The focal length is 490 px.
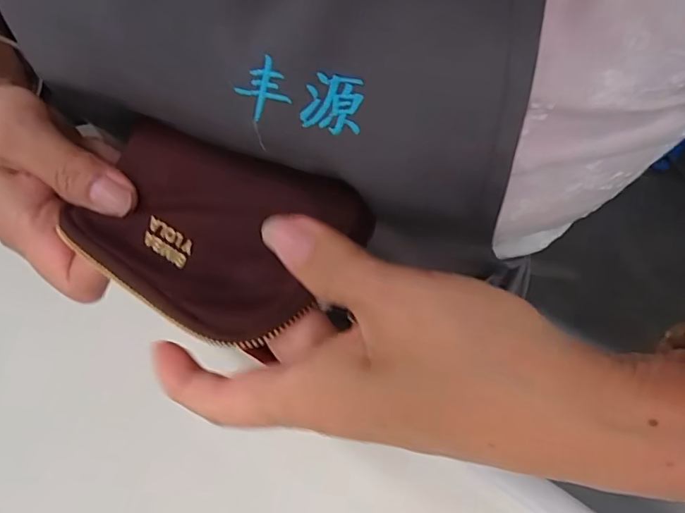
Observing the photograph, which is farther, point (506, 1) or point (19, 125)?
point (19, 125)

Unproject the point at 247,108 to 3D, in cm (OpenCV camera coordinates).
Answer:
(-2.9, -4.4, 14.6)

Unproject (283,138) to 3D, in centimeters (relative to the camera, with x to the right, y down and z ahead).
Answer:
(-1.8, -3.6, 14.7)

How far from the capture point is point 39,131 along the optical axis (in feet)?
0.64

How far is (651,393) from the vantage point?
123mm

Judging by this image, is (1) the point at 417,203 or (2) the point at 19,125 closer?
(1) the point at 417,203

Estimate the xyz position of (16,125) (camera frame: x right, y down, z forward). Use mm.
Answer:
(-129, -52, 191)

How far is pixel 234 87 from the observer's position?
0.14 metres

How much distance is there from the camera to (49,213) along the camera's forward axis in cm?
20.1

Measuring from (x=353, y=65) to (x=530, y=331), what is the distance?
0.09 metres

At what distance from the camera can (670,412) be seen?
0.12 meters

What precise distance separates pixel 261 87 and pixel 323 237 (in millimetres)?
49

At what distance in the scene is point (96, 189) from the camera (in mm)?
197

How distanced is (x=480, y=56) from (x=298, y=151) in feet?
0.19

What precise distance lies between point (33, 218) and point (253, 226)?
9.6 centimetres

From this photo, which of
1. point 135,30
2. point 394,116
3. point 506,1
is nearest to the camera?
point 506,1

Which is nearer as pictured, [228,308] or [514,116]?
[514,116]

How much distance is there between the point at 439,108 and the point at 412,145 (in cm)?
1.3

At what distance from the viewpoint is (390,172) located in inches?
5.88

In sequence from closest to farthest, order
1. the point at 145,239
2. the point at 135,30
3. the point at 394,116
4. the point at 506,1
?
the point at 506,1
the point at 394,116
the point at 135,30
the point at 145,239

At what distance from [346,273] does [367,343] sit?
2.2 centimetres

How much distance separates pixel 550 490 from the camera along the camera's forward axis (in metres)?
0.23

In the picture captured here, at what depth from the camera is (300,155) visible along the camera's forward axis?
152 millimetres
